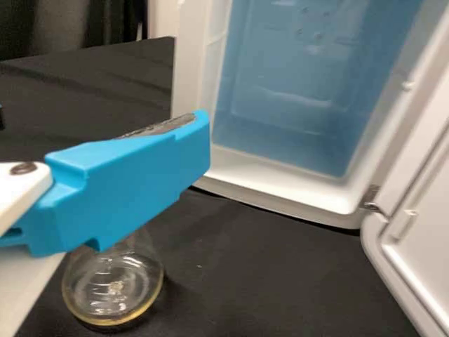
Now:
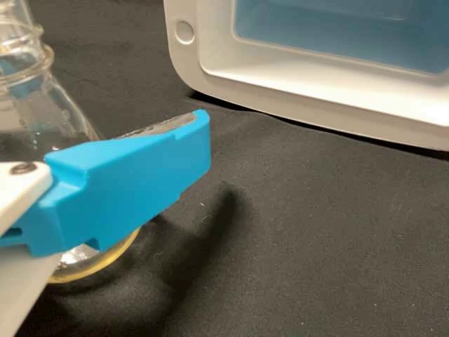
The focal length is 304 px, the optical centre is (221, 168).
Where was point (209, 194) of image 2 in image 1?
[202, 259]
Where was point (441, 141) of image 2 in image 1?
[341, 222]
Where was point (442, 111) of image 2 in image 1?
[341, 204]
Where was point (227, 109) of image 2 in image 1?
[207, 195]
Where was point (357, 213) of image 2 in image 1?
[294, 270]
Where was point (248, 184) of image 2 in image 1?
[227, 252]
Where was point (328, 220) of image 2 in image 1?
[277, 275]
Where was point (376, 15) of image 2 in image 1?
[302, 129]
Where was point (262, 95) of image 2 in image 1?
[232, 188]
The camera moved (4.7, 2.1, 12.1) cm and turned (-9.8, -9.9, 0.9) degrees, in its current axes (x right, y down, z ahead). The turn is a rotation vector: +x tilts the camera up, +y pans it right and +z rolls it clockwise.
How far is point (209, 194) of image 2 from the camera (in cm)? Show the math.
In image 1: (202, 259)
Lens distortion: small
Without the rotation = (202, 259) rotated by (9.8, 9.9, -0.9) degrees = (256, 205)
Parallax in x = 256 − 209 = 47 px
Pixels from centre = 256 − 221 = 35 px
Depth = (focal length × move right − pixels from centre × move ahead) ÷ parallax = (304 × 4.7 − 35 × 12.1) ÷ 47 = (1428.8 − 423.5) ÷ 47 = 1005.3 ÷ 47 = 21.4 cm
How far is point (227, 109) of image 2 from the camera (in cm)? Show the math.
In image 1: (207, 195)
Lens distortion: small
Without the rotation = (207, 195) rotated by (9.8, 9.9, -0.9) degrees = (260, 143)
Parallax in y = 143 − 109 = 34 px
Pixels from centre = 143 − 168 = -25 px
Depth = (focal length × move down − pixels from centre × move ahead) ÷ parallax = (304 × 2.1 − (-25) × 12.1) ÷ 34 = (638.4 − (-302.5)) ÷ 34 = 940.9 ÷ 34 = 27.7 cm
